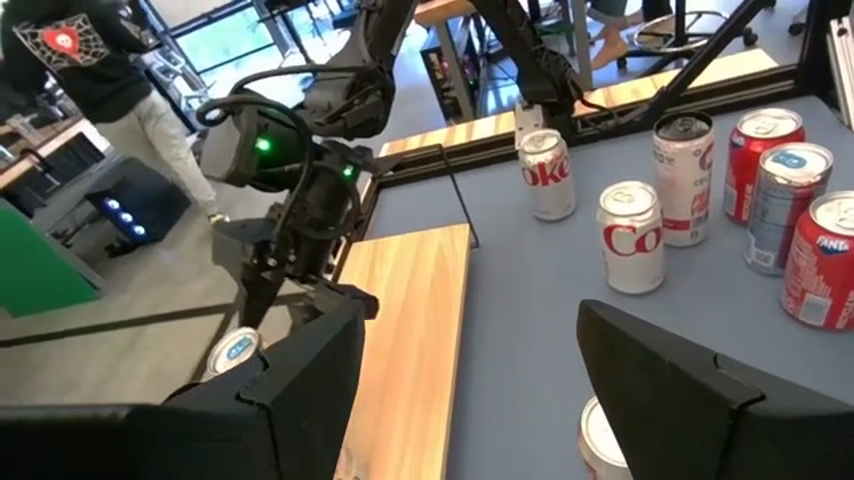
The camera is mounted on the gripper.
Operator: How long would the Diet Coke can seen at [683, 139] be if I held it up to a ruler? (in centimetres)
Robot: 15.5 centimetres.
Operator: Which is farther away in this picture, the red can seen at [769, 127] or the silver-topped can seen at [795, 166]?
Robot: The red can.
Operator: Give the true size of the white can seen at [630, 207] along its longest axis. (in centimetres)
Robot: 13.1 centimetres.
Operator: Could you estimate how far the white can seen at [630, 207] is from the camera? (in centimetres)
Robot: 43.8 centimetres.
